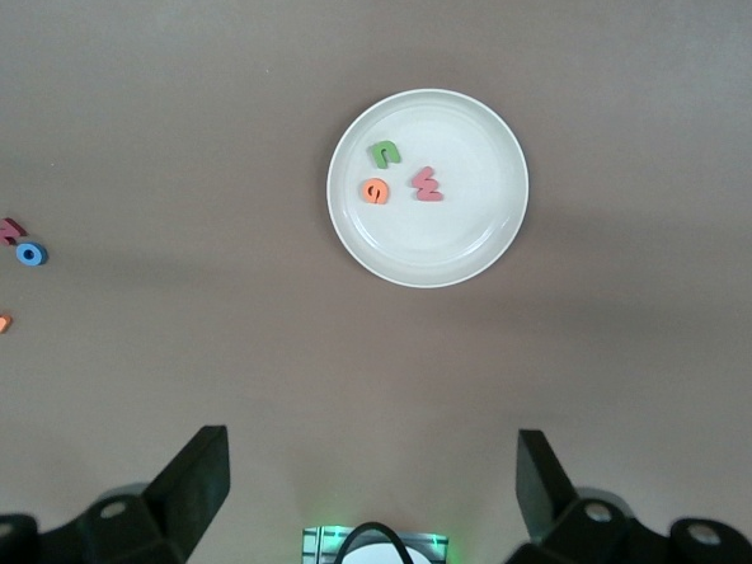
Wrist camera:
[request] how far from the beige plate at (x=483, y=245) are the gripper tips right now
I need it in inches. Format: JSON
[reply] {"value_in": 14.5}
